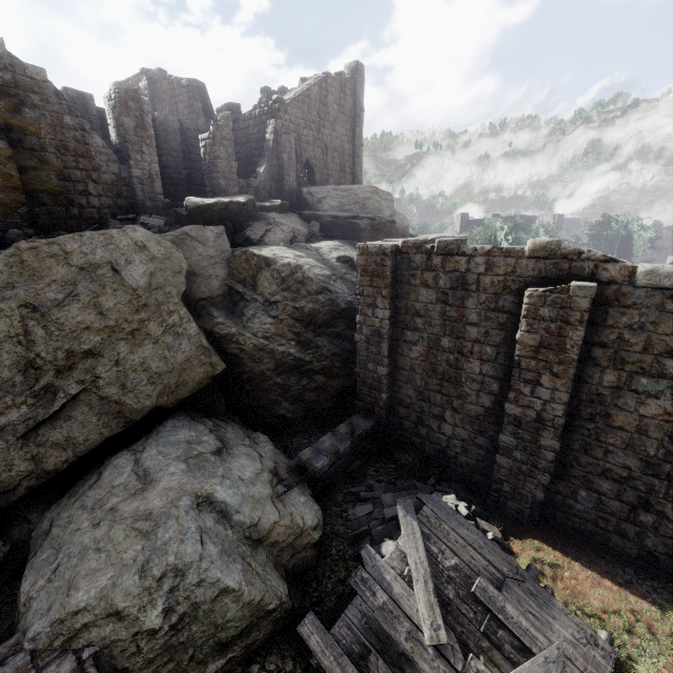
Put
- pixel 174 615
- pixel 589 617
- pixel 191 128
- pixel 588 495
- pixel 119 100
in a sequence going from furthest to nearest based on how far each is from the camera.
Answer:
1. pixel 191 128
2. pixel 119 100
3. pixel 588 495
4. pixel 589 617
5. pixel 174 615

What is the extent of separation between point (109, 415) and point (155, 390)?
1.33 metres

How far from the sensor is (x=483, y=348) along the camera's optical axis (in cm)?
941

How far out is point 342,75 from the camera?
1030 inches

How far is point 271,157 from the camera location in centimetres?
2177

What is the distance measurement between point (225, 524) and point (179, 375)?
17.7 feet

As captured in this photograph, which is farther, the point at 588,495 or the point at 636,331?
the point at 588,495

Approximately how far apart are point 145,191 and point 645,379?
62.7 feet

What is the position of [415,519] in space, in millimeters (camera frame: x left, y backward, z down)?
(-1780, -7543, 4113)

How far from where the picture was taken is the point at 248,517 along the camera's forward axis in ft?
24.8

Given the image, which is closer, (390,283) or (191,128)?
(390,283)

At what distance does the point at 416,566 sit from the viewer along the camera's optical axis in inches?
269

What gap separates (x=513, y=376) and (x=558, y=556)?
4.62 metres

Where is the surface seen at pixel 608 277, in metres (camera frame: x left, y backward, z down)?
(-5.92, -7.33, -1.29)

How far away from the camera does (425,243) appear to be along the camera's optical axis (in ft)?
33.3

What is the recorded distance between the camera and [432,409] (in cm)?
1098

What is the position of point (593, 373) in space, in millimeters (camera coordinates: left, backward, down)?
(-6065, -7938, 881)

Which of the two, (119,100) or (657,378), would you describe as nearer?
(657,378)

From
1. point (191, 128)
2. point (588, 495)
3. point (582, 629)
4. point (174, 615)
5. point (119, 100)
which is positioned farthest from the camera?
point (191, 128)

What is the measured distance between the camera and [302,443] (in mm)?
12820

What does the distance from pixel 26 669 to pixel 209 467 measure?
14.2 feet

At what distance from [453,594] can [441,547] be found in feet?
2.69

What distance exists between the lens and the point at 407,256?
1015cm
